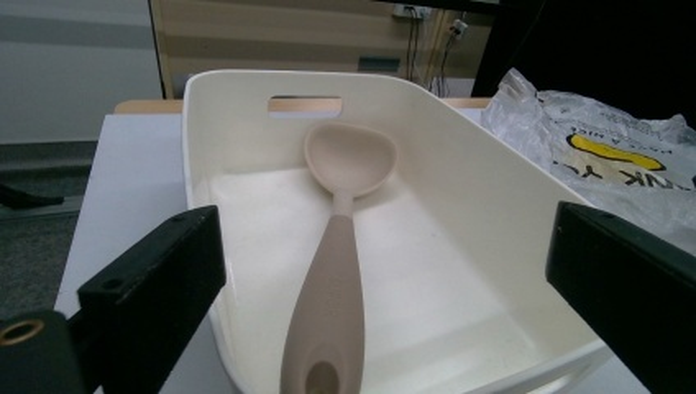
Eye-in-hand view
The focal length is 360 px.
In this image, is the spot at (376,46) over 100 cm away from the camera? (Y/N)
Y.

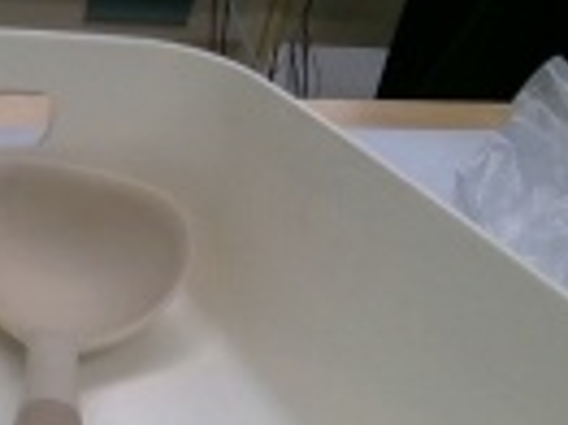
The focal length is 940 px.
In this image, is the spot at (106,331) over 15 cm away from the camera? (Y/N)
Y.

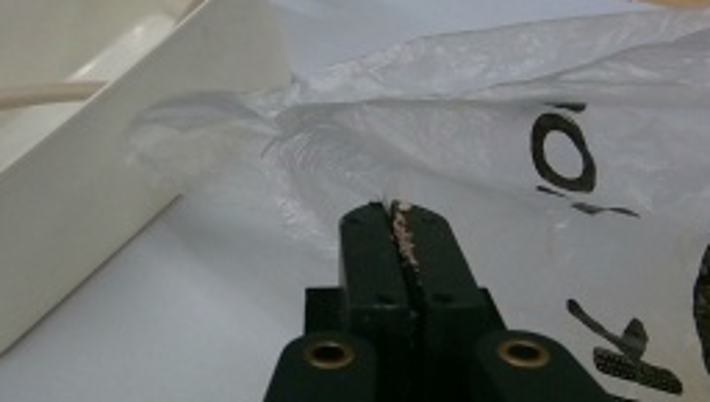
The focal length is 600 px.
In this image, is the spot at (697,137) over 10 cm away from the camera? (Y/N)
Y.

